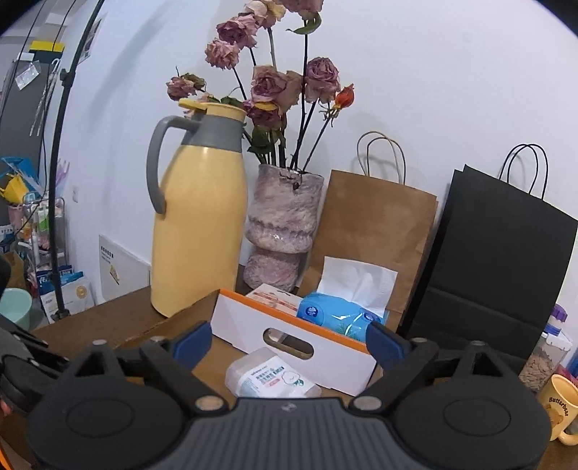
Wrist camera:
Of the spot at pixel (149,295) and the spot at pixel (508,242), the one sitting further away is the spot at pixel (149,295).
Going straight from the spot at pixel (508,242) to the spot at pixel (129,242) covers 113.0 cm.
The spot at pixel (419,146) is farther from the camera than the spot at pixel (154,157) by 16.6 cm.
